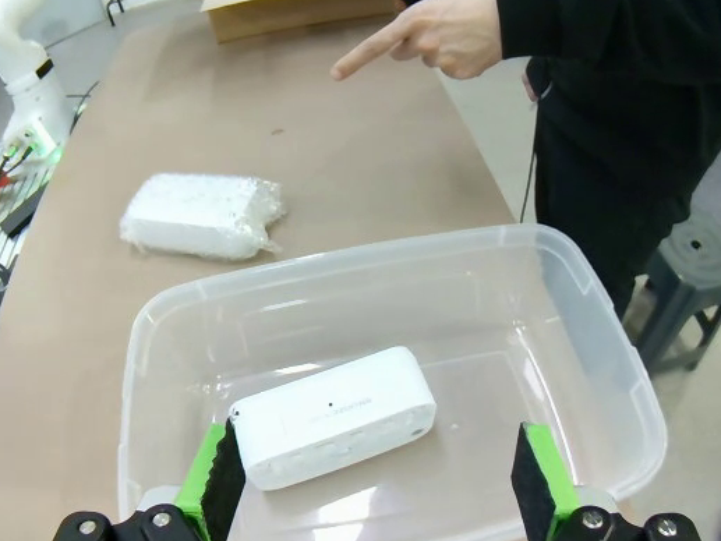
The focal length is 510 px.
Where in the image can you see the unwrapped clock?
(332, 417)

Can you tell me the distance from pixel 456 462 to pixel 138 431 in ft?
0.75

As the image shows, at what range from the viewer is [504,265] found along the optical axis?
38.3cm

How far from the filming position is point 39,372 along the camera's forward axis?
431 millimetres

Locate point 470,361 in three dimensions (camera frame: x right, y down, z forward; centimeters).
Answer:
(9.2, 7.6, 41.0)

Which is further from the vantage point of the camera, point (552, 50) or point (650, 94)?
point (650, 94)

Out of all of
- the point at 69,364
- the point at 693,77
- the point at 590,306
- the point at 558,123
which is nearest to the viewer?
the point at 590,306

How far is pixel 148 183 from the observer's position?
519 millimetres

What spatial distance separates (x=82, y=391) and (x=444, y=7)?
1.536 feet

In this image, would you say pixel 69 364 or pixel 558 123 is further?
pixel 558 123

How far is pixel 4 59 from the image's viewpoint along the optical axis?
0.76 m

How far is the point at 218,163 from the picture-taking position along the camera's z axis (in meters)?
0.62

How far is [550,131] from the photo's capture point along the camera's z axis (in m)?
0.68

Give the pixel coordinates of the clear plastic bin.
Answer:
[601, 364]

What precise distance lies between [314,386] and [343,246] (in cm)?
20.9

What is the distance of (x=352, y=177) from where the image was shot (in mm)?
575

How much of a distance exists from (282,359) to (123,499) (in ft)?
0.62

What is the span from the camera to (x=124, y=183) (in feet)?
2.02

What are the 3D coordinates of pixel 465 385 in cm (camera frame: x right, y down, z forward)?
(8.5, 9.3, 39.6)
